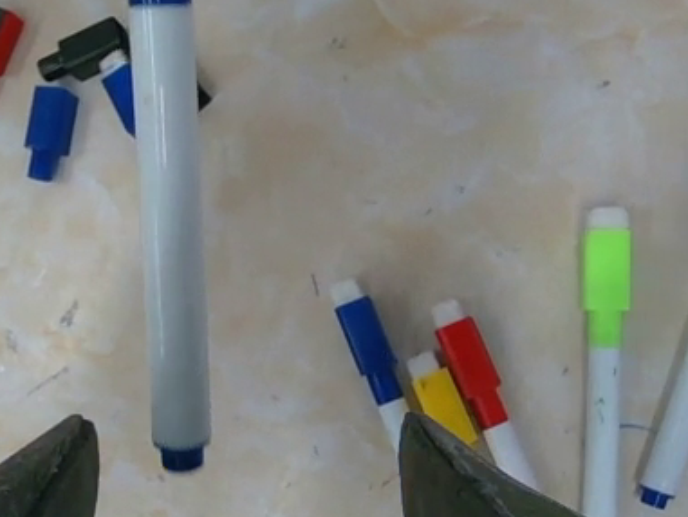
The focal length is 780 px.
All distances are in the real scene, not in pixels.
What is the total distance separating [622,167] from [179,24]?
181mm

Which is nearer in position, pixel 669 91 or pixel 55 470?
pixel 55 470

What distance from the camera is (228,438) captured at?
25.9cm

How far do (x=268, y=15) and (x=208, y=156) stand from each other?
5.4 centimetres

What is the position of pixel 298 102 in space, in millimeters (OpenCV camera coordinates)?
(-16, -53, 274)

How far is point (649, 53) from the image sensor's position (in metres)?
0.258

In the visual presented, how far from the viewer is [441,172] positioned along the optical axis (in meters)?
0.262

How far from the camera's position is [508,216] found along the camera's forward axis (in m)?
0.256

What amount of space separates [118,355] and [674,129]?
196 mm

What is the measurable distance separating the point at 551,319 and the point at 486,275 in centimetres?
2.4

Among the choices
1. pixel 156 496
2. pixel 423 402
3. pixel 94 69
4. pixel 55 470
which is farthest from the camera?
pixel 94 69

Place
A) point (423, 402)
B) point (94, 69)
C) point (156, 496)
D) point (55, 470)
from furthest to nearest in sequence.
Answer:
point (94, 69), point (156, 496), point (423, 402), point (55, 470)

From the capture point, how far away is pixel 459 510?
0.347ft

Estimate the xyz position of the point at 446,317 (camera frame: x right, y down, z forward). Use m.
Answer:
(0.031, 0.018, 0.243)

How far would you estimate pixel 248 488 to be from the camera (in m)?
0.255

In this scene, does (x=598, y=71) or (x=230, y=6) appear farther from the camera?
(x=230, y=6)

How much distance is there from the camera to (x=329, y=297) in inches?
10.28

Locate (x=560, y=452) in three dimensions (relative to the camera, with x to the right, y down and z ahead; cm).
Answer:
(6.6, 6.0, 24.2)

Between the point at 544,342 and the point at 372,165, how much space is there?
0.262 feet

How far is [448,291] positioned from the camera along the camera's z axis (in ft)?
0.838

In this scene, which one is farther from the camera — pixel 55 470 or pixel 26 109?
pixel 26 109

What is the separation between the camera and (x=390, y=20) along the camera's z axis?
27.3 cm
